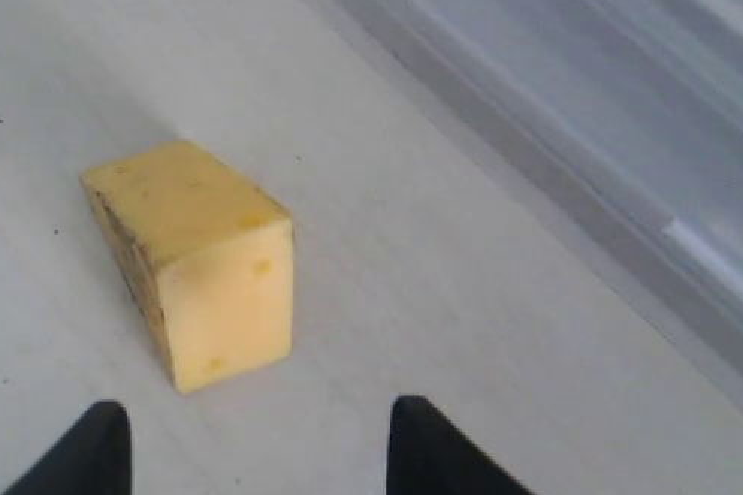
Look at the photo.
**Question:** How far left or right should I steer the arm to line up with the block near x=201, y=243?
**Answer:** 0.5 in left, approximately.

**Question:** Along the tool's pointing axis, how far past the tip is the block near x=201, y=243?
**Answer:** About 1.7 in.

